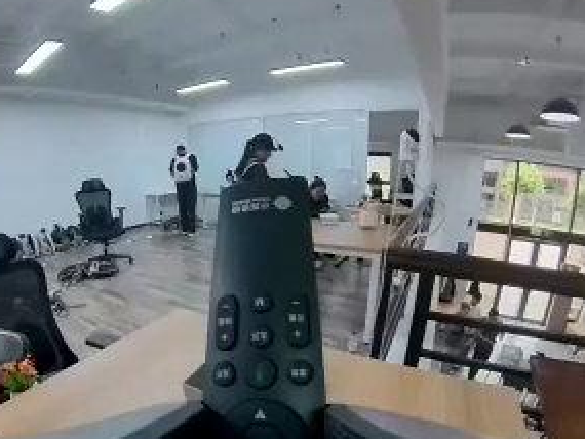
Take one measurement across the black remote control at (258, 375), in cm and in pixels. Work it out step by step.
Real span ≈ 4.0 cm
Edges: (206, 375), (323, 375)
Span in pixels = 323 − 206 = 117 px
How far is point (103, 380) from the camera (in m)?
0.766
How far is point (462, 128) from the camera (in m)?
5.311
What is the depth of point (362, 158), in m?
5.068
